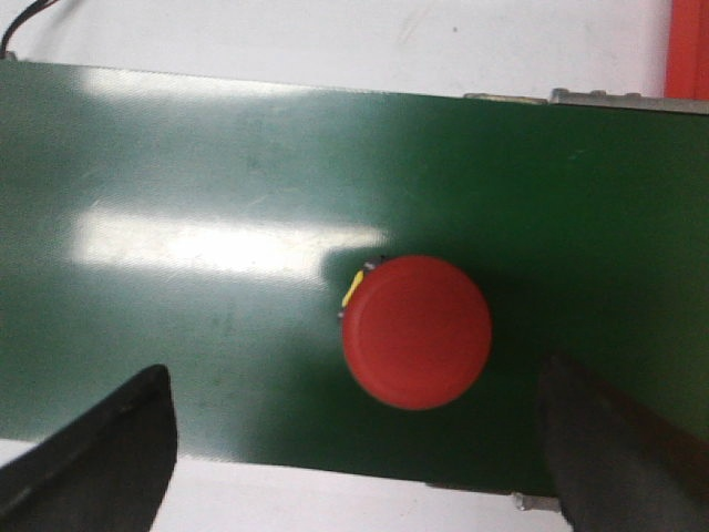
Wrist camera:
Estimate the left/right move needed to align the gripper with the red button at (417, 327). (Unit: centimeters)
right: 1.4 cm
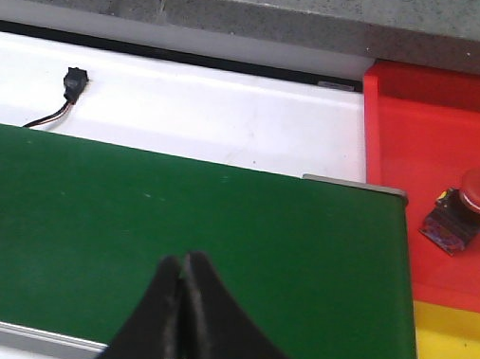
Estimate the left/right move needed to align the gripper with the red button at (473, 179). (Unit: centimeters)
right: 21.4 cm
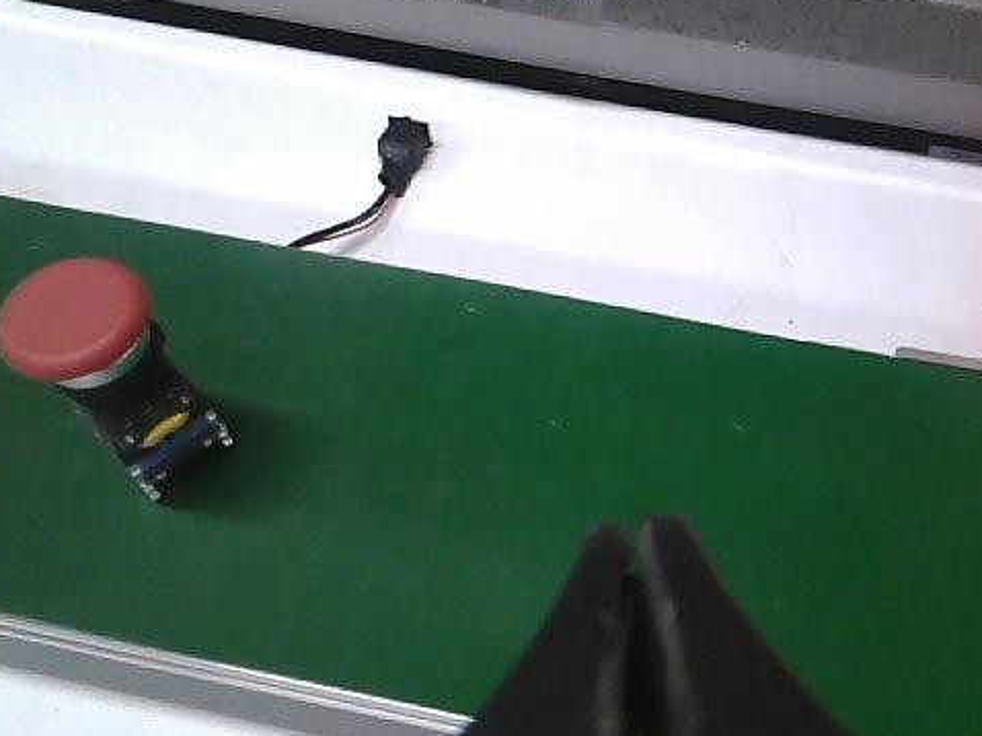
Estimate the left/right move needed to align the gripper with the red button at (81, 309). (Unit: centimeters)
left: 14.3 cm
